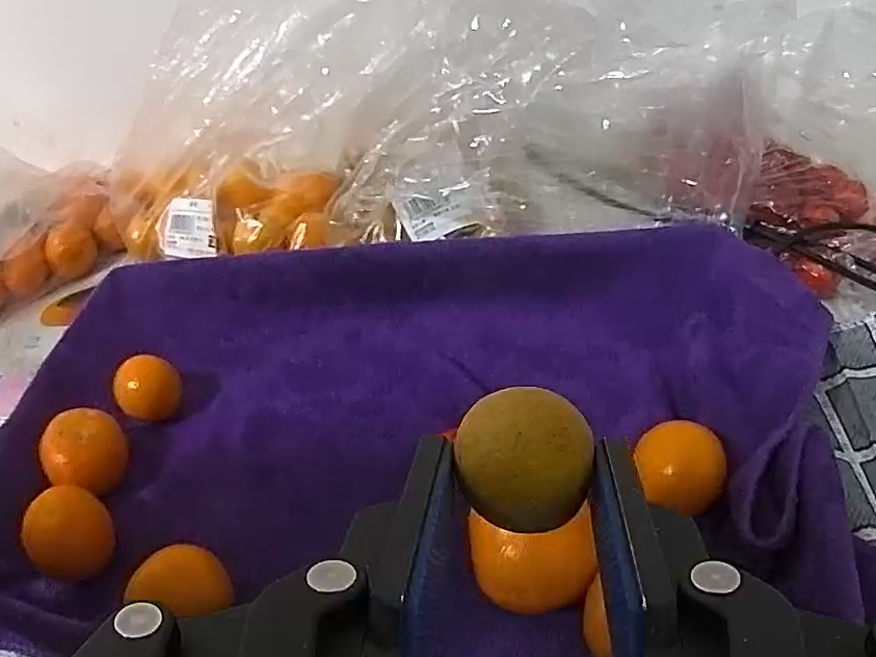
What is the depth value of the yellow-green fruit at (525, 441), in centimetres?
11.0 cm

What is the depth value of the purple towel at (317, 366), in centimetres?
28.2 cm

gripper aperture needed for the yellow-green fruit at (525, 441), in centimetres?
2.4 cm

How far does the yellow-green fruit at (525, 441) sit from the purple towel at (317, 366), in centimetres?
19.6 cm

